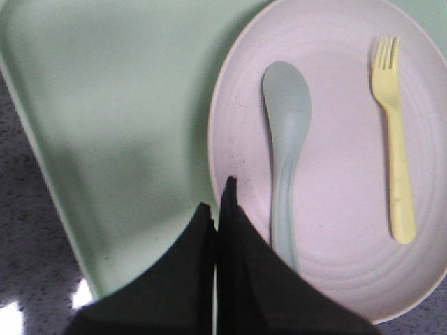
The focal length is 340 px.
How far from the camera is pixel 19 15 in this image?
185mm

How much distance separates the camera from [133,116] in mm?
206

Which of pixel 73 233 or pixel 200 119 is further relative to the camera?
pixel 200 119

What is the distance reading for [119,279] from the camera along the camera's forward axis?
0.193 metres

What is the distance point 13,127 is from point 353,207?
23.1cm

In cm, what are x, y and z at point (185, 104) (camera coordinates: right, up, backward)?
(-2.4, 3.0, -21.9)

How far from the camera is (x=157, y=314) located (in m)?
0.057

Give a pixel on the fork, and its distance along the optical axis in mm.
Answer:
(393, 168), 270 mm

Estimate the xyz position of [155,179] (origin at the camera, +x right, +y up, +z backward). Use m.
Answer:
(-0.042, -0.017, -0.208)

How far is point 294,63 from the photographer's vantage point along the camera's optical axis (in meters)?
0.253

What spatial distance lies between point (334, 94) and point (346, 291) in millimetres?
145

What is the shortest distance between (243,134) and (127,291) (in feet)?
0.567

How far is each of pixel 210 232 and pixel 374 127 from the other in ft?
0.710

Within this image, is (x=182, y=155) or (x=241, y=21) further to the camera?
(x=241, y=21)

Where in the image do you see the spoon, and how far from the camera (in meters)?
(285,139), 0.233 meters

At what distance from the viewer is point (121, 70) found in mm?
206

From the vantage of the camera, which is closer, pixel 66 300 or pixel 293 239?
pixel 66 300

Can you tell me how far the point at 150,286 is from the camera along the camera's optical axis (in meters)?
0.069

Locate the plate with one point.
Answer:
[335,105]

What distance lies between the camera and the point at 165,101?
214 millimetres
